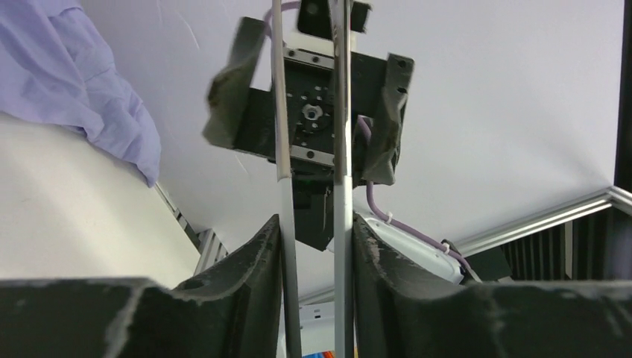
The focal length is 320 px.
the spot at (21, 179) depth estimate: 13.2in
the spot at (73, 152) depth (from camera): 16.4in
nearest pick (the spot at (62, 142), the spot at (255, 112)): the spot at (255, 112)
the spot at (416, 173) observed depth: 27.9in
